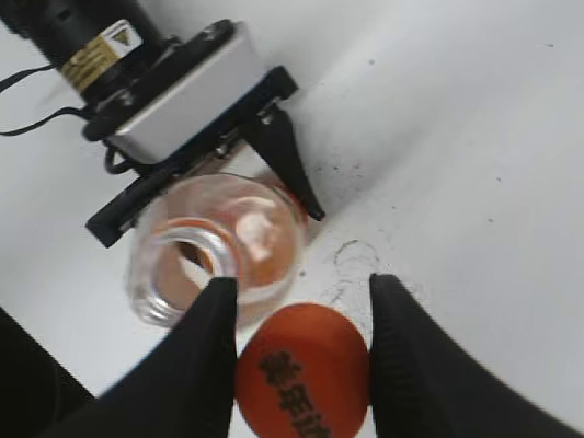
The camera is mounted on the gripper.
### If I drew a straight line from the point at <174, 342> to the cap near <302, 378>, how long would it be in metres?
Around 0.027 metres.

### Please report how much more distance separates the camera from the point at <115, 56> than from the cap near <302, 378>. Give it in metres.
Around 0.167 metres.

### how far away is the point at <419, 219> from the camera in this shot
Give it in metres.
Around 0.364 metres.

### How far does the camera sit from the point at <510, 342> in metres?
Around 0.363 metres.

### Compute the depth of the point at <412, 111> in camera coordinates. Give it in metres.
Around 0.360 metres.

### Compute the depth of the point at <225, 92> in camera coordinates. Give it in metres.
Around 0.234 metres.

